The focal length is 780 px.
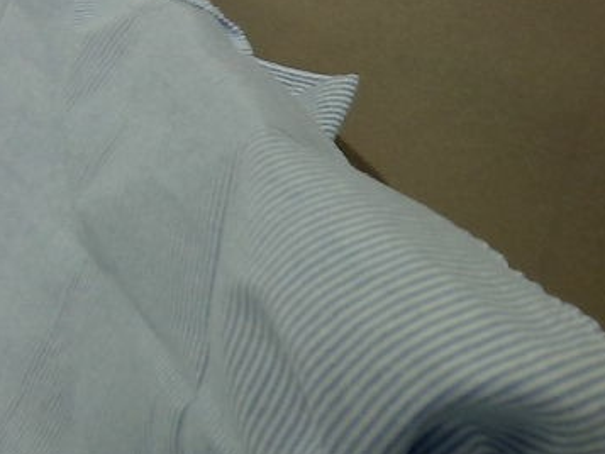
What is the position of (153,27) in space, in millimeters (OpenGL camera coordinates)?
(-56, 75, -292)

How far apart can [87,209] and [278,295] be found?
14.4 centimetres

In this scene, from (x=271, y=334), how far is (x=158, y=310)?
0.364 feet

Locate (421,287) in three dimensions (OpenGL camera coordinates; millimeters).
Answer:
(22, -11, -149)

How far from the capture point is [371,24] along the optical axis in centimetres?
33.1

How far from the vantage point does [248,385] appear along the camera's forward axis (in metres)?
0.165

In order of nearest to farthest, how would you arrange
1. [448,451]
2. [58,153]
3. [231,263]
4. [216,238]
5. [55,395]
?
[448,451] → [231,263] → [216,238] → [55,395] → [58,153]

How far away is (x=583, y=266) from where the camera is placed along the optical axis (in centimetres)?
27.4

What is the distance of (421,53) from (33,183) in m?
0.168

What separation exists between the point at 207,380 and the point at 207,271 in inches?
1.54

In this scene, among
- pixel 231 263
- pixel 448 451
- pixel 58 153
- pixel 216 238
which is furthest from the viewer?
pixel 58 153

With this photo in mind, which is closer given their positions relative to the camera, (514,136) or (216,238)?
(216,238)

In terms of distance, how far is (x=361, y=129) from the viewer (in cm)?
31.6

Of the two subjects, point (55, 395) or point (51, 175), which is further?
point (51, 175)

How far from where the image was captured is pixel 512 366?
13.9cm

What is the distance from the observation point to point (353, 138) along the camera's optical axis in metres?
0.316

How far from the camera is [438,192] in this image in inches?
11.76

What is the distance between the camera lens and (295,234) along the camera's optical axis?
166 millimetres

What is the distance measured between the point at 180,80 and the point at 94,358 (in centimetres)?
10.6

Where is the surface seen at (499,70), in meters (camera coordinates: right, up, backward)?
(0.077, 0.062, -0.308)

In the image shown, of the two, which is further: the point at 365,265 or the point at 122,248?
the point at 122,248

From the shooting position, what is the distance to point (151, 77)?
0.919 ft

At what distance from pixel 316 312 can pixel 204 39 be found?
0.153 metres
